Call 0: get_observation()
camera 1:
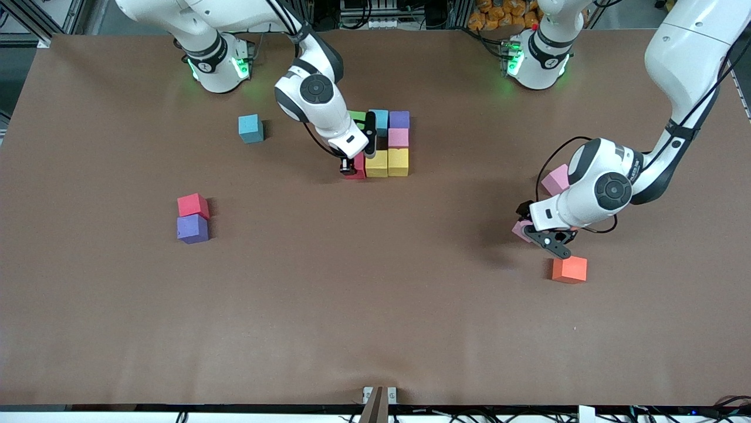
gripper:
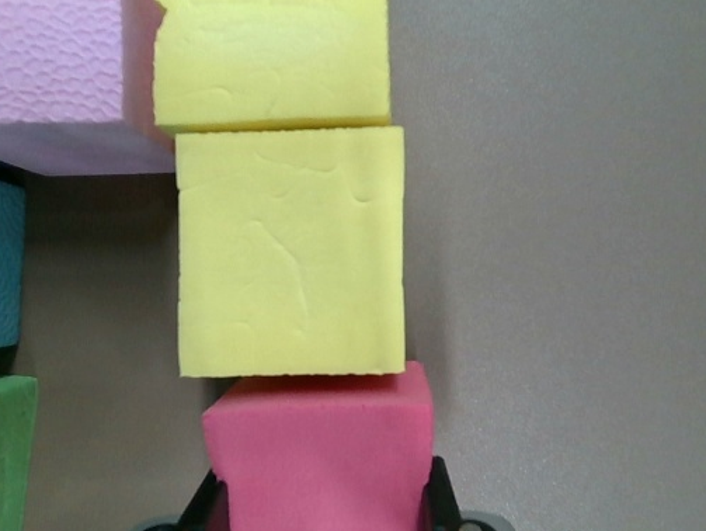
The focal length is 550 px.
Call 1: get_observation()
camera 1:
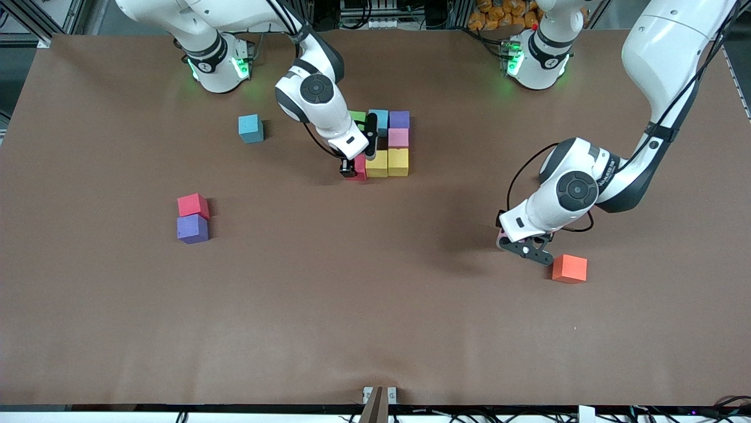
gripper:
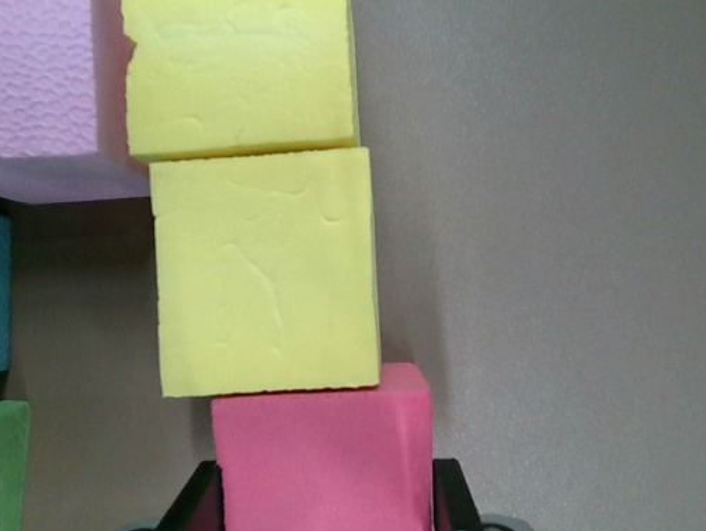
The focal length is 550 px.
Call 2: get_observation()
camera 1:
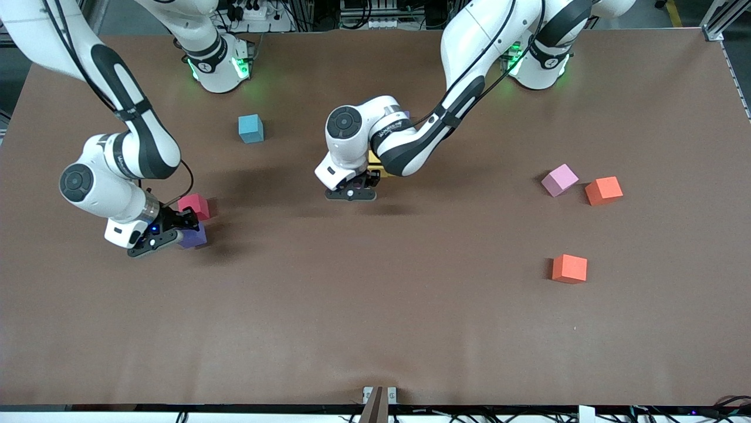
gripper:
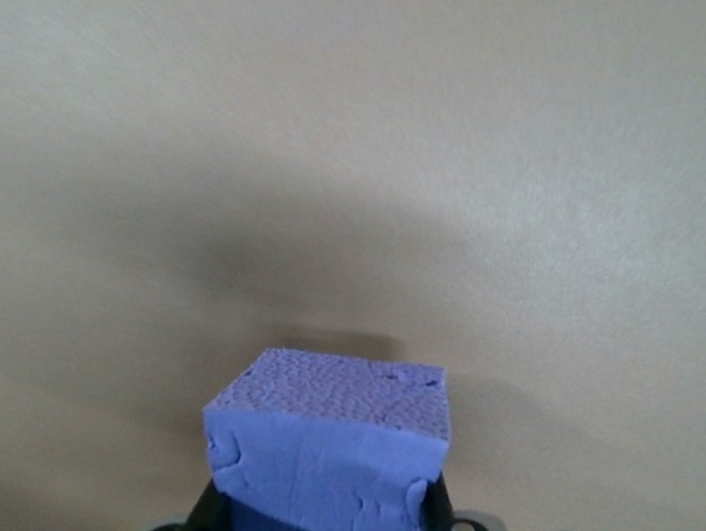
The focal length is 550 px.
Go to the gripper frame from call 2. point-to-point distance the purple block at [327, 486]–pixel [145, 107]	16.5 centimeters
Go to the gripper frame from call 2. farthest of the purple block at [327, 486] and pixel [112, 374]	pixel [112, 374]
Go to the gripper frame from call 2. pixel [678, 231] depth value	19.8 centimeters
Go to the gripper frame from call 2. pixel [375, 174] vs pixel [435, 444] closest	pixel [435, 444]
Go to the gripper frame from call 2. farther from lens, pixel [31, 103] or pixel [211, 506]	pixel [31, 103]
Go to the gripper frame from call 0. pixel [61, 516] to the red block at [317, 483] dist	12.5 centimeters
